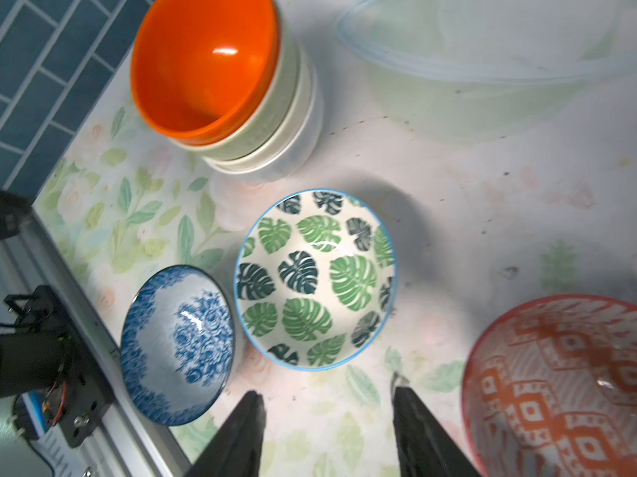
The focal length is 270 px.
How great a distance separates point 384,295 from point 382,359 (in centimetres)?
6.6

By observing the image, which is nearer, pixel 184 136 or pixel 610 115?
pixel 184 136

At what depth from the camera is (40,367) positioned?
0.288 m

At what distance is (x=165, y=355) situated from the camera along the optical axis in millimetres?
252

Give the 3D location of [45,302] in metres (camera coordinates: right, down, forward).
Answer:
(-0.350, 0.077, 0.345)

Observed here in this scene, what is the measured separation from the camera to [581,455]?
0.512ft

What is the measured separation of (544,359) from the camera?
0.173 metres

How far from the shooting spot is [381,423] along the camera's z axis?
0.679 ft

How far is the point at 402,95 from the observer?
25.7 cm

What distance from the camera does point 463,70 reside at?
0.243 m

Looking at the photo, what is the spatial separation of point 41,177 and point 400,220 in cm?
59.5

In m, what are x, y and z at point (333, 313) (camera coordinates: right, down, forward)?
(0.012, 0.059, 0.225)

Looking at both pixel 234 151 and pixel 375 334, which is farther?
pixel 234 151

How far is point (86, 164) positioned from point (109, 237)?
0.128 m

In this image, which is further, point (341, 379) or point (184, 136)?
point (341, 379)

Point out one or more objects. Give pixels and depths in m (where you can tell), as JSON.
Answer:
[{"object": "orange-red geometric bowl", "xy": [589, 388], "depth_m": 0.163}, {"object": "clear plastic container", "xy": [494, 41]}, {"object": "green-leaf print bowl", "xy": [314, 280], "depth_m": 0.237}]

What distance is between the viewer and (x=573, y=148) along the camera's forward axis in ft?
0.669

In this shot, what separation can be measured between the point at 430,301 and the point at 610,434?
0.119 meters
